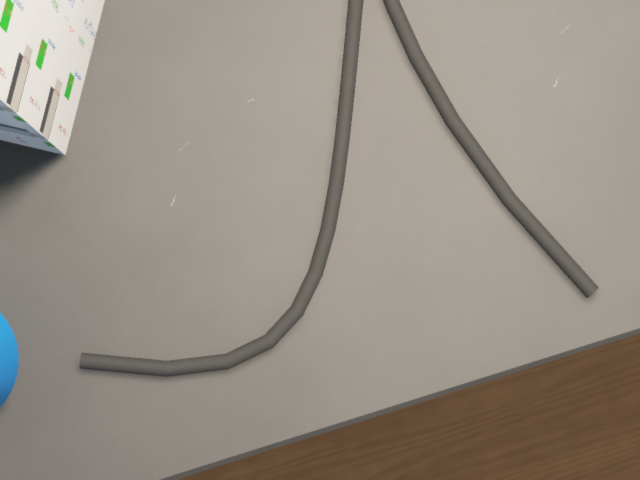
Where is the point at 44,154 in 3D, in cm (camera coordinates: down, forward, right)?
(-3.3, 56.0, -10.6)

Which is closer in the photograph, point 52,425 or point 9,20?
point 9,20

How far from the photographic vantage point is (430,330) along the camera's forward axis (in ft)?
1.815

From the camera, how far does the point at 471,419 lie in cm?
119.2

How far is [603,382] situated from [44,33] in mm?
805

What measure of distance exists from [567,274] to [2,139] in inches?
8.75

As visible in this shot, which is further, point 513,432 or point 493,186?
point 513,432

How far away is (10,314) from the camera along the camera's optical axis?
554 mm

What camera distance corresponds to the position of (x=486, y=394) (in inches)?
46.98

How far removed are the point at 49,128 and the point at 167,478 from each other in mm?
139

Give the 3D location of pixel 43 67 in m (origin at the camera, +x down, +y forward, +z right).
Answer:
(-0.059, 0.491, -0.094)

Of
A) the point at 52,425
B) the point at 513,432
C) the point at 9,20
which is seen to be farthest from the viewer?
the point at 513,432

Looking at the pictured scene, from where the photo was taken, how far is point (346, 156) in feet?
1.820

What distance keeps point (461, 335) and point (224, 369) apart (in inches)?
3.59

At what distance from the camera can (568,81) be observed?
56.2 cm

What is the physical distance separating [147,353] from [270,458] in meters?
0.651

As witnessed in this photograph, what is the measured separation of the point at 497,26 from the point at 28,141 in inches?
7.30

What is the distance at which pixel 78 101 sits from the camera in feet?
1.837

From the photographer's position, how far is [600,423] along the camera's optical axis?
119.1 centimetres

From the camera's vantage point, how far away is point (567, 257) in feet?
1.804

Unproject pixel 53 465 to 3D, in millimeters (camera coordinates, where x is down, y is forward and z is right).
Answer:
(85, 549, -101)

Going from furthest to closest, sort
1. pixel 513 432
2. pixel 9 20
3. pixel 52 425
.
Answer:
pixel 513 432 > pixel 52 425 > pixel 9 20
